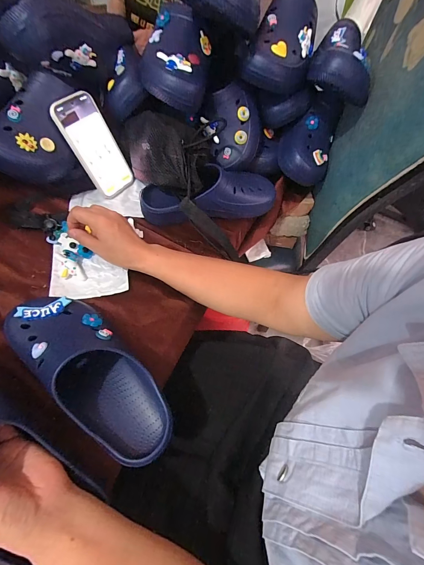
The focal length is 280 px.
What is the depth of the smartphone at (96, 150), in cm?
51.1
